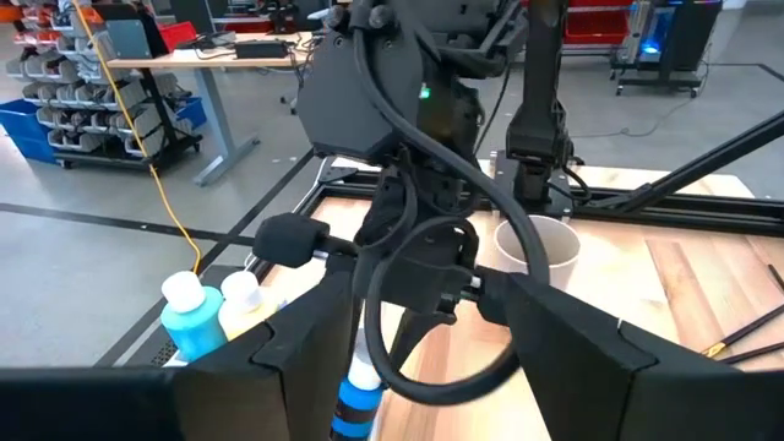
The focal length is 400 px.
- Would the centre of the photo get closer to the cup if the cup were nudged slightly leftward?
- Yes
- If the photo were flipped upside down, which of the yellow bottle at (246,310) or the cup would end up nearer the top edge?
- The yellow bottle
- Which direction, right or left from the camera's perspective, does the blue bottle at (189,316) travel if someone pushes it directly away from the cup?
- Left
- Would panning the wrist camera slightly left bring the yellow bottle at (246,310) nearer the image centre?
- Yes
